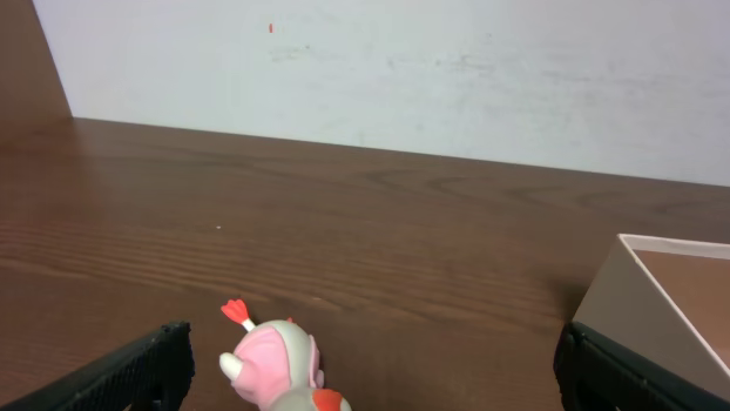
Taking depth into account, point x=667, y=385 and point x=139, y=119 are 72.6cm apart.
Between point x=499, y=250 and point x=529, y=268, the distance is 3.6cm.
Weighing point x=683, y=338 against point x=529, y=268 for camera distance, the nearer is point x=683, y=338.
From the look of it, point x=667, y=385 is 6.3cm from the camera.
